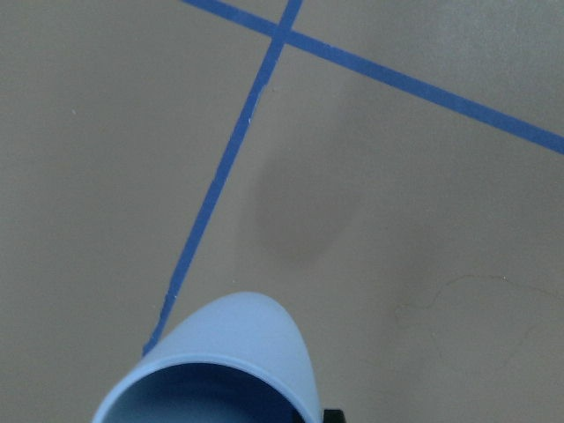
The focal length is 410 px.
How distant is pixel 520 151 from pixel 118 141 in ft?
0.94

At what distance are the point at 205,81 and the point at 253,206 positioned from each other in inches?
3.92

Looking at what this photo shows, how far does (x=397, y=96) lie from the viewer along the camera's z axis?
0.28 metres

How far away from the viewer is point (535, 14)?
258mm

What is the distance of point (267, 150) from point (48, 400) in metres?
0.28

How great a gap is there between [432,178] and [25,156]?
12.52 inches

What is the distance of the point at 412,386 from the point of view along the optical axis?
281 mm

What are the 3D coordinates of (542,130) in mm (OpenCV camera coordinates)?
(167, -51, 260)

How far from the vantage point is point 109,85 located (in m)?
0.32

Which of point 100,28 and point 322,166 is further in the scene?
point 100,28

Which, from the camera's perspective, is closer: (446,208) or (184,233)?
(446,208)

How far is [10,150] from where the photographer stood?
1.102 ft

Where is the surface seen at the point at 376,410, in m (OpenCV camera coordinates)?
(0.067, 0.141, 0.286)

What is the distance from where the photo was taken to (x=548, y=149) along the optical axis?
0.26 meters

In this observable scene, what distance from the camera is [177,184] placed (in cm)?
30.9

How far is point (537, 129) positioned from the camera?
261 millimetres

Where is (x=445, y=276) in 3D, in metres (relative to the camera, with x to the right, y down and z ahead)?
(0.110, 0.045, 0.274)

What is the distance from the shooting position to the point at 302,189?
29.1 cm

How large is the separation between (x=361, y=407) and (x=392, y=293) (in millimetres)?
85

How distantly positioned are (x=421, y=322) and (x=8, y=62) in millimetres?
381

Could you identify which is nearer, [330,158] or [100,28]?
[330,158]
